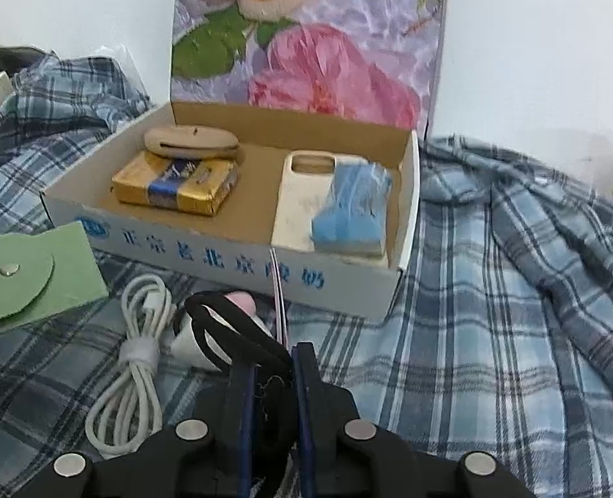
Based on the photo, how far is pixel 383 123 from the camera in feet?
1.165

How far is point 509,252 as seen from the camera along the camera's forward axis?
0.251 meters

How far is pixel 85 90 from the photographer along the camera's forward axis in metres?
0.403

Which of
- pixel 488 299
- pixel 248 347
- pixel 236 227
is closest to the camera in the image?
pixel 248 347

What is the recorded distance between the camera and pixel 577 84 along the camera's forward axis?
0.333m

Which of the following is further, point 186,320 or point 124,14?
point 124,14

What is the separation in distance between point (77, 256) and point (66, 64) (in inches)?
15.29

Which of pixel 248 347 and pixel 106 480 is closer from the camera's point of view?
pixel 106 480

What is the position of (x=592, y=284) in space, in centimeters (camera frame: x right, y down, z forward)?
(19.1, 2.3, 21.1)

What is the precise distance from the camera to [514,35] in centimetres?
33.2

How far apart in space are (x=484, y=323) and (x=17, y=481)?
10.03 inches

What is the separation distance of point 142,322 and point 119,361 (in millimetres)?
32

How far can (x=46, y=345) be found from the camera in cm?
18.1

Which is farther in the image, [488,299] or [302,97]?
[302,97]

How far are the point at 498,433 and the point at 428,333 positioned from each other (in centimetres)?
6.8

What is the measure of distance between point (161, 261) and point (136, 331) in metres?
0.053

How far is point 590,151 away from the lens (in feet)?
1.186

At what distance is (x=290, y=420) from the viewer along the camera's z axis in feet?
0.334

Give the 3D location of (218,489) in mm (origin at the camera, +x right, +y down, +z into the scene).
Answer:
(-16, 46, 64)

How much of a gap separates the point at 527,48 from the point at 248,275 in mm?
374

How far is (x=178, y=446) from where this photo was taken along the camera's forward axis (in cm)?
7.0

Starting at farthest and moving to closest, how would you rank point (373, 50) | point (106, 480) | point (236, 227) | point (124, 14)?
1. point (124, 14)
2. point (373, 50)
3. point (236, 227)
4. point (106, 480)

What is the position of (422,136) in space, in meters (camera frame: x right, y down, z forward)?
(0.109, -0.104, 0.348)
